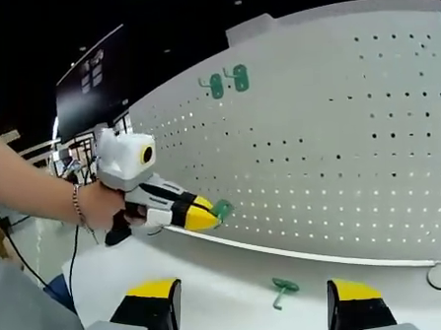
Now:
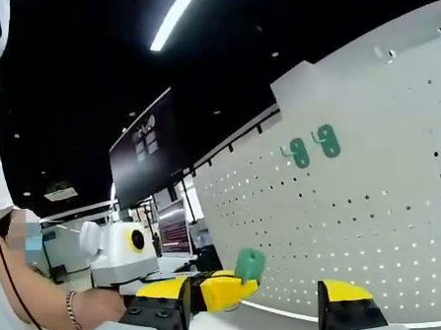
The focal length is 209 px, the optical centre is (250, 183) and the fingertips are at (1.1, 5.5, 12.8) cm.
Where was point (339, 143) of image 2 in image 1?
[249, 80]
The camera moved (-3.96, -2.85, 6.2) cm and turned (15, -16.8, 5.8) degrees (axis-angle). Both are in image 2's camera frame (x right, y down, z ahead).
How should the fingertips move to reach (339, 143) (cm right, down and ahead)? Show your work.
Match in image 1: (249, 80)
Lens distortion: too large to triangulate
Depth by eye ≈ 25.1 cm
Right of the camera ≈ 11.6 cm
Down from the camera ≈ -5.3 cm
From the fingertips = (right, down, depth) − fingertips = (11.6, -5.3, 25.1) − (1.1, 5.5, 12.8) = (10.5, -10.8, 12.3) cm
Between the fingers? no
